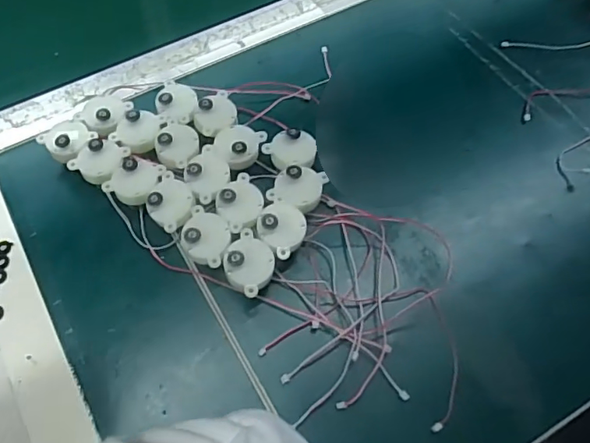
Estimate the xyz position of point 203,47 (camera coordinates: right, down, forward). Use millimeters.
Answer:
(-81, -153, 442)

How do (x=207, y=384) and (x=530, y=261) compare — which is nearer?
(x=207, y=384)

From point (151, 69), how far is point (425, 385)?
31.5cm

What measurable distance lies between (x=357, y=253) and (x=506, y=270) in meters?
0.10

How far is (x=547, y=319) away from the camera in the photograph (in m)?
0.36

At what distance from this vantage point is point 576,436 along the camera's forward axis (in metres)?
1.00

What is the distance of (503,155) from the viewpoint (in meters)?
0.42

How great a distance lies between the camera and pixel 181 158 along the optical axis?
0.36m

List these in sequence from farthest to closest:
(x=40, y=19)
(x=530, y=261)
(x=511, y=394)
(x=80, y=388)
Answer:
(x=40, y=19) → (x=530, y=261) → (x=511, y=394) → (x=80, y=388)

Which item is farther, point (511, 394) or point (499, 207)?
point (499, 207)

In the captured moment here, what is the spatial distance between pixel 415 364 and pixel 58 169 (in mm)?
277

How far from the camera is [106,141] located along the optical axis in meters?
0.36

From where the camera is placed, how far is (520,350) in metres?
0.35

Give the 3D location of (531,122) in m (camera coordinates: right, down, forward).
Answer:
(0.179, -0.077, 0.428)

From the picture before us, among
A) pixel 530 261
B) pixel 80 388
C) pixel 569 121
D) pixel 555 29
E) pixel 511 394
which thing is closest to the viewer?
pixel 80 388

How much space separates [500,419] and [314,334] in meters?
0.11

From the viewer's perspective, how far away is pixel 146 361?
0.32m

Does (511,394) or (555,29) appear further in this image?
(555,29)

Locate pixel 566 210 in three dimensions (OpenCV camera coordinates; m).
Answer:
(0.187, -0.009, 0.398)

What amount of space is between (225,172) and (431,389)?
185mm

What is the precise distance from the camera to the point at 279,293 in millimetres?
349

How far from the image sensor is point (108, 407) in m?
0.30

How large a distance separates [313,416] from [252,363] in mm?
46
